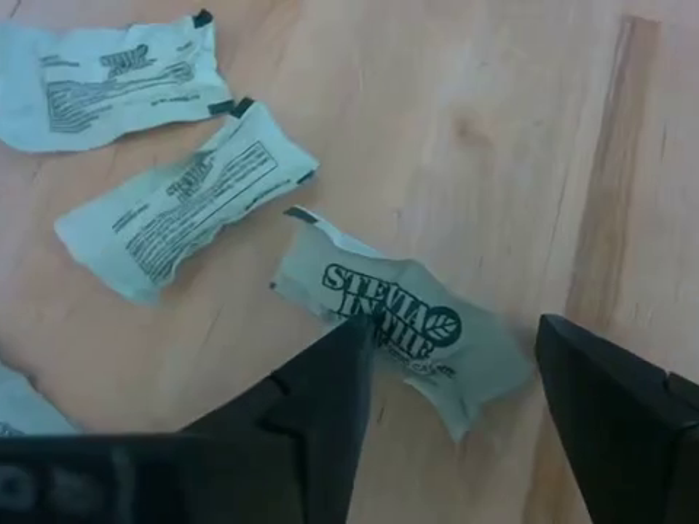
### alignment move for the pale sachet @ (128, 233) in cm? No need to be exact. Format: JSON Use signs: + is right and up.
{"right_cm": -8, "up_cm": 2}

### Distance from the jaw tips to the pale sachet @ (128, 233) along the approach axis in cm? No need to be exact. Format: JSON
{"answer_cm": 1}

